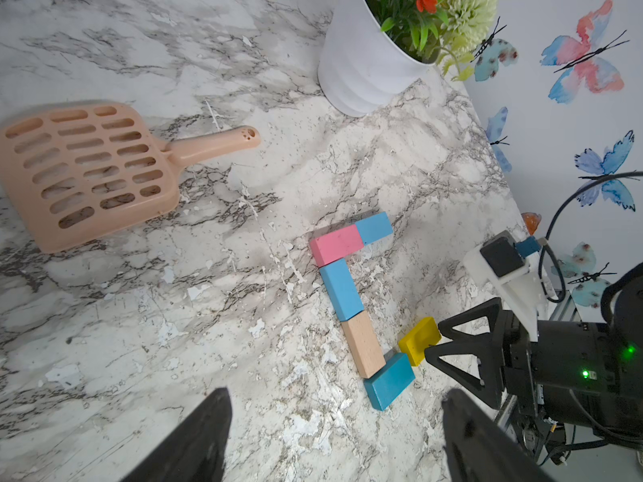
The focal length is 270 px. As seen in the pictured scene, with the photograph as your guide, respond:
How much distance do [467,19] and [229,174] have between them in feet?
0.961

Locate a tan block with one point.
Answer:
(363,344)

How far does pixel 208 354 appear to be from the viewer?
0.741 ft

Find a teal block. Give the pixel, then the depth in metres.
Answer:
[390,382], 0.286 metres

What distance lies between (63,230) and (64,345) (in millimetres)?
71

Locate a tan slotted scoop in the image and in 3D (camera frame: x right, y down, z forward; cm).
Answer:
[80, 167], at (-16.8, -4.8, 19.9)

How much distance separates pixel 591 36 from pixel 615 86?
100 mm

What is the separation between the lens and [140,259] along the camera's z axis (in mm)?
221

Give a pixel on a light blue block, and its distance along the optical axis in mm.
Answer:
[340,287], 287 mm

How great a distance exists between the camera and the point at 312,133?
34.4 centimetres

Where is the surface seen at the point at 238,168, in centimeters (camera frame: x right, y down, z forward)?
(-8.3, -6.8, 28.2)

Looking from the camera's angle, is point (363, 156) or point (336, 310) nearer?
point (336, 310)

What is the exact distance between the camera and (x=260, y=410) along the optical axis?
233 millimetres

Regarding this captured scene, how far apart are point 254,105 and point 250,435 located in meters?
0.307

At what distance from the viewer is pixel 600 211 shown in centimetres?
54.8

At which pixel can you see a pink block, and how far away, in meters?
(336, 248), 0.297 meters

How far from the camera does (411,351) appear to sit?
0.311m

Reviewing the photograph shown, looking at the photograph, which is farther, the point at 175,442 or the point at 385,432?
the point at 385,432

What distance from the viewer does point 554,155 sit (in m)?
0.581

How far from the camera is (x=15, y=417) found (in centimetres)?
17.0

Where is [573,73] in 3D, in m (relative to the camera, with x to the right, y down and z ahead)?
(0.512, -0.319, 0.526)

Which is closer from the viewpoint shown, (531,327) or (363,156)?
(531,327)
